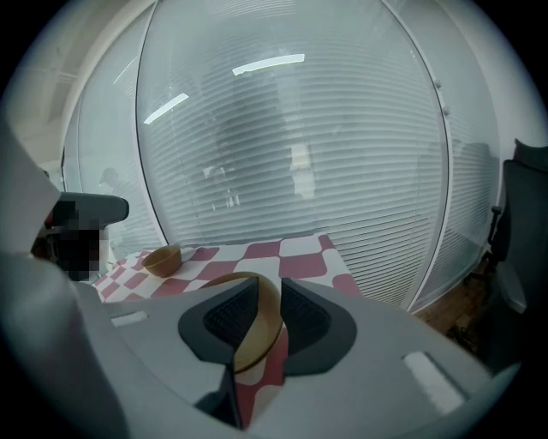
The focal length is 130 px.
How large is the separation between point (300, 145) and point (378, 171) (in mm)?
215

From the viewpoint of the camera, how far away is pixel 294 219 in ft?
1.124

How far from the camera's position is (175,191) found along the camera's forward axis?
35.1 centimetres

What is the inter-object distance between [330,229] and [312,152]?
0.676ft

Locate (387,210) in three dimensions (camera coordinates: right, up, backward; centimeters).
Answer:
(32.8, 2.0, -30.3)

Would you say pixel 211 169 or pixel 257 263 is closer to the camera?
pixel 257 263

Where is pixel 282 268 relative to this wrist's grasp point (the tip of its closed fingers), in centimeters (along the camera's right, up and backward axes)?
(2.2, -4.0, -11.7)

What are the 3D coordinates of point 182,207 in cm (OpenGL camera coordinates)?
(-29.5, 3.1, -36.9)

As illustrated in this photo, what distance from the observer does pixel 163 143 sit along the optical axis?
0.298 meters

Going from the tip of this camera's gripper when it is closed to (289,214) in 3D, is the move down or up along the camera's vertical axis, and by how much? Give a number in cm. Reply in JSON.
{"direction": "up", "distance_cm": 6.0}

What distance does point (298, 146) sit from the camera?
0.278 m

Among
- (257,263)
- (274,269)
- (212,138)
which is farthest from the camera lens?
(212,138)

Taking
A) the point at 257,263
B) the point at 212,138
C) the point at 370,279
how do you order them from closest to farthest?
the point at 257,263 → the point at 212,138 → the point at 370,279

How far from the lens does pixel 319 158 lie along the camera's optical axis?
0.926ft

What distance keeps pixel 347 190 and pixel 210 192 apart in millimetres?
370

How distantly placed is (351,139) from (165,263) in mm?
520

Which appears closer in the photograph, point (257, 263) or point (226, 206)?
point (257, 263)

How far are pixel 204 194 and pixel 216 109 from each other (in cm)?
23.4

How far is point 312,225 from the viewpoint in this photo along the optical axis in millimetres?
343

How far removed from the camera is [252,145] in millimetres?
288

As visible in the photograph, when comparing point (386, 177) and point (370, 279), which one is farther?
point (370, 279)

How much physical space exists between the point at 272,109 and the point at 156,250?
48.2cm

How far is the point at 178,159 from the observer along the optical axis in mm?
315

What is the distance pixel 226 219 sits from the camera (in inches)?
14.43

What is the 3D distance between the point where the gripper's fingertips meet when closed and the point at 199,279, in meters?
0.210

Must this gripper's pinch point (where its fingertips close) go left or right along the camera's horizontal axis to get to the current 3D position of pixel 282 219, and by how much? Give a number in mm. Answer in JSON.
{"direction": "right", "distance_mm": 29}

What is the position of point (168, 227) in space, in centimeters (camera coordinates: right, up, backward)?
(-38.8, -3.7, -39.8)
